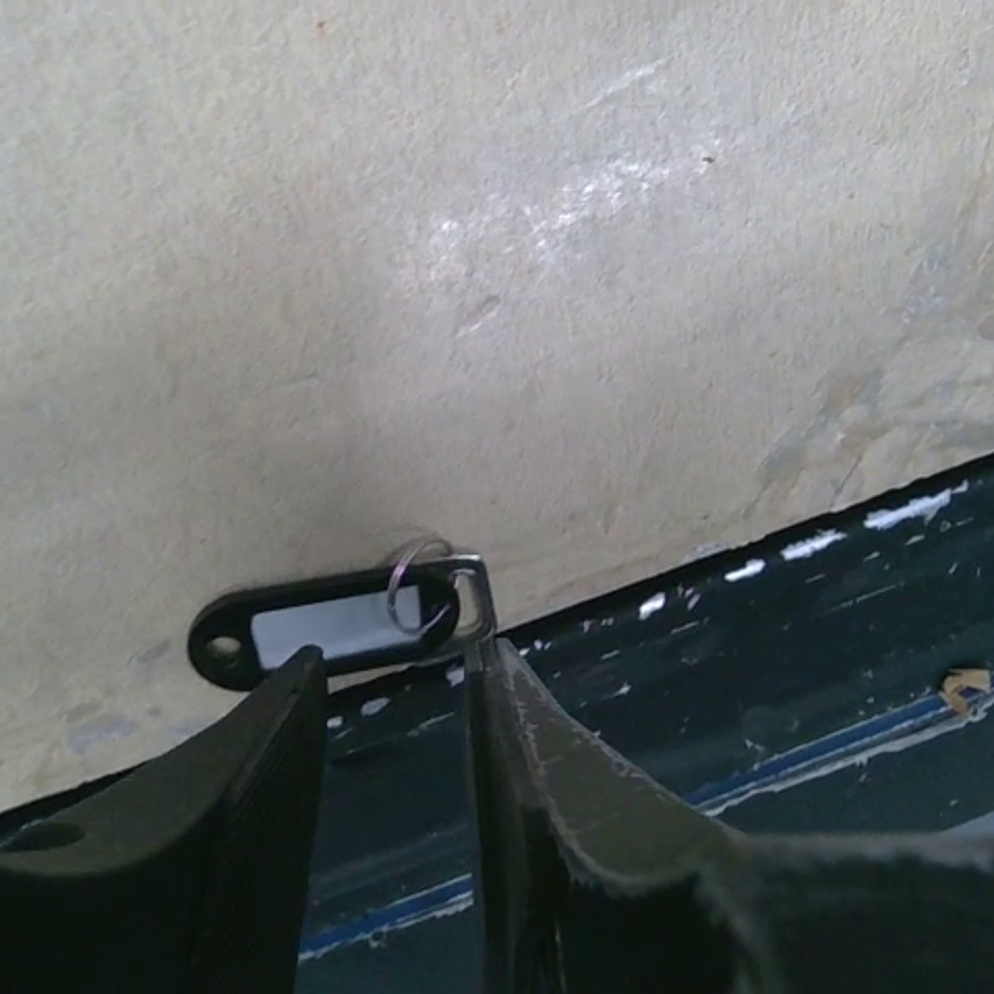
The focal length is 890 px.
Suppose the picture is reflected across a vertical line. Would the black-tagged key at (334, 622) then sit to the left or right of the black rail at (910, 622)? Right
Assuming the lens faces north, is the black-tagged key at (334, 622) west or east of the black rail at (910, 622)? West
